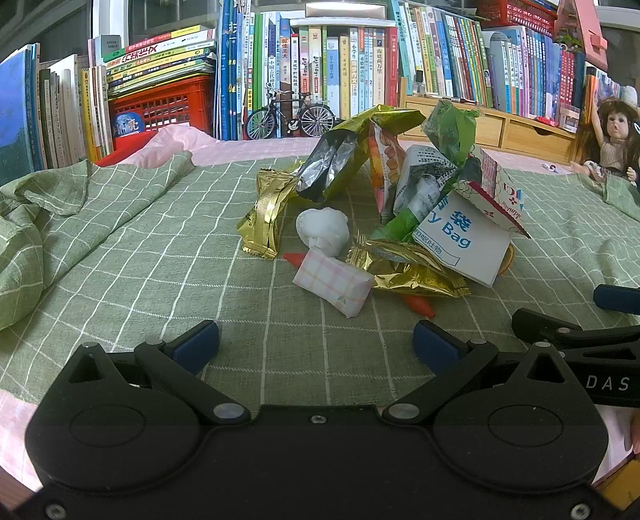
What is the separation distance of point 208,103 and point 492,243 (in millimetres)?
530

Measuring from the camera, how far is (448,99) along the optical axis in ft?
1.706

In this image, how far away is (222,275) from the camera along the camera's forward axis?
193mm

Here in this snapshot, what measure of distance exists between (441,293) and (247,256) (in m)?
0.133

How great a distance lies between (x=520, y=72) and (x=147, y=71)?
2.534ft

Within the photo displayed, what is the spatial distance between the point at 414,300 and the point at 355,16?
56.4 cm

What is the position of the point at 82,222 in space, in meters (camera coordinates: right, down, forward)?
(-0.232, -0.030, 0.226)

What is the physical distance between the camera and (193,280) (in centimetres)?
18.8

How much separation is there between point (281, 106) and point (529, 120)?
54.9cm

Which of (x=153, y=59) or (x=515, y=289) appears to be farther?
(x=153, y=59)

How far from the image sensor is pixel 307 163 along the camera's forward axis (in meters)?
0.217

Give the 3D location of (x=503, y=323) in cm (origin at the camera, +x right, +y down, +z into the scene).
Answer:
(11.4, 4.3, 15.5)

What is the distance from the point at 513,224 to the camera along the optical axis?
166 millimetres

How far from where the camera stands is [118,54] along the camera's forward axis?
402 mm

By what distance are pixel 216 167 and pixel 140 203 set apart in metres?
0.135

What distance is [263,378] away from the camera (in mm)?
131

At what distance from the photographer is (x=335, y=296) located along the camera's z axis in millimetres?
162

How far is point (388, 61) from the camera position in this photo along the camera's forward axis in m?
0.478

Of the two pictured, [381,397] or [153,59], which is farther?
[153,59]

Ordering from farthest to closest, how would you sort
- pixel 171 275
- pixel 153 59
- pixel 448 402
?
pixel 153 59 > pixel 171 275 > pixel 448 402

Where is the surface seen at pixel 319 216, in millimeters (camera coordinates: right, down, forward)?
(1, -24, 200)

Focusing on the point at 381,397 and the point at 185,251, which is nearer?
the point at 381,397

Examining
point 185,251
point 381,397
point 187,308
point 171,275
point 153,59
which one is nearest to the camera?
point 381,397
